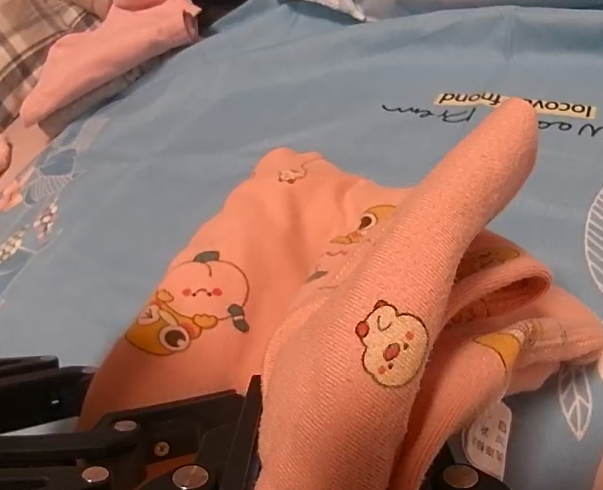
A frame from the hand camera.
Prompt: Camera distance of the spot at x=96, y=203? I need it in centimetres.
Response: 35.8 cm

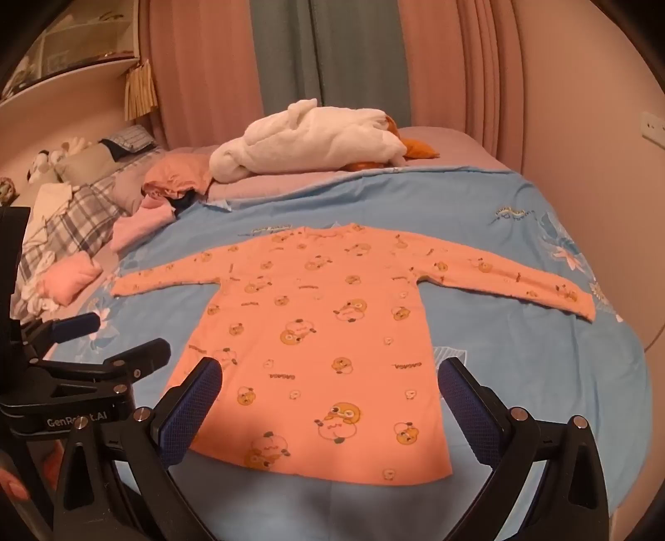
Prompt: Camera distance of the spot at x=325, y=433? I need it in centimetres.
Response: 23.9 cm

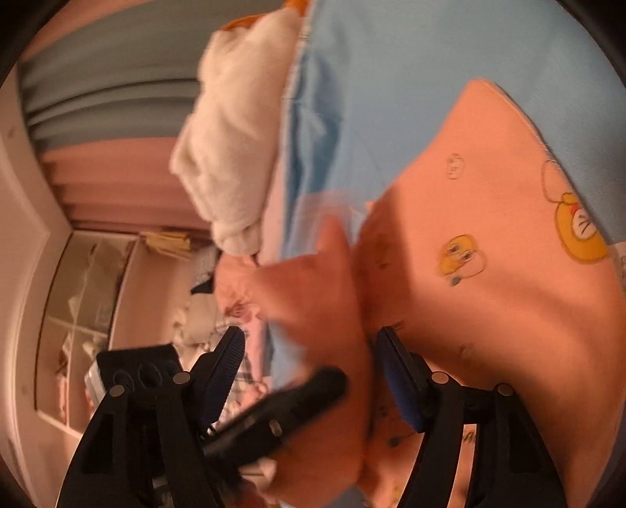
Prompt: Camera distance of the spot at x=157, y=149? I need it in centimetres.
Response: 99.8 cm

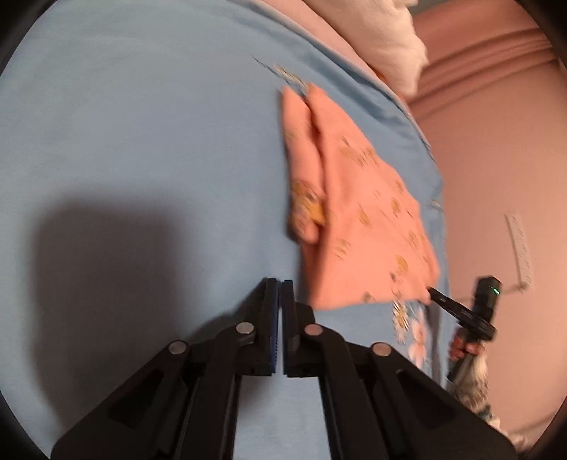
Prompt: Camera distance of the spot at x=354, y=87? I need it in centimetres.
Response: 30.2 cm

